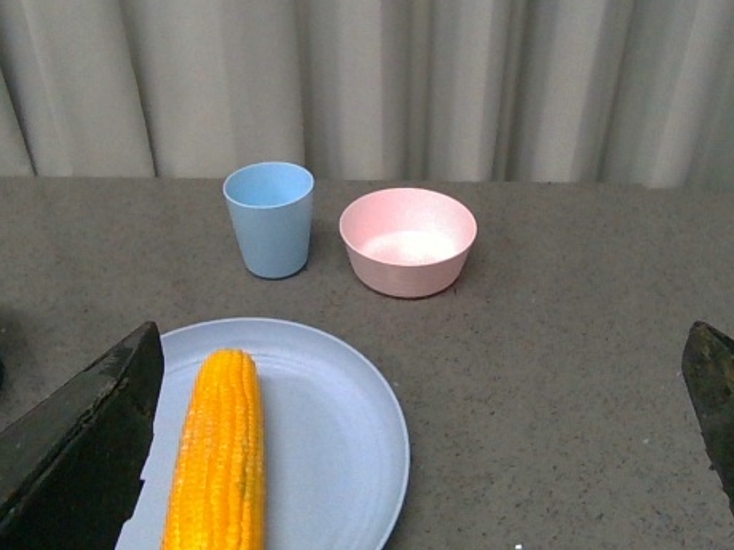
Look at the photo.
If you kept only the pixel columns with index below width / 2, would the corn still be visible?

yes

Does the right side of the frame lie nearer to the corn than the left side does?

no

